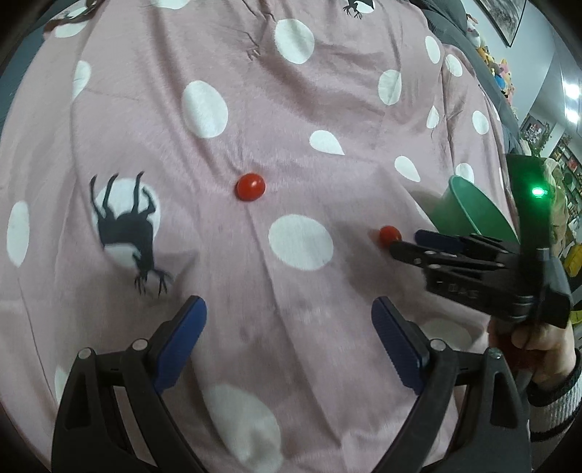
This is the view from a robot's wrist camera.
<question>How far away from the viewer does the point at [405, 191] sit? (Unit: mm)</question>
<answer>It's 283 millimetres away.</answer>
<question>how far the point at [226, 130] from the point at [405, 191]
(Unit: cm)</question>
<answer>About 24.9 centimetres.</answer>
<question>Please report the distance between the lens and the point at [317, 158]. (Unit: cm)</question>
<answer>Its depth is about 28.0 centimetres.</answer>
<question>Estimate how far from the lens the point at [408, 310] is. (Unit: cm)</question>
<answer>Looks like 19.7 centimetres.</answer>
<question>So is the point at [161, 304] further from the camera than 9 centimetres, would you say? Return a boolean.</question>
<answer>true</answer>
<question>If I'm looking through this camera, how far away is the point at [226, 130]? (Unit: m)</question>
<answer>Roughly 0.228 metres from the viewpoint.</answer>
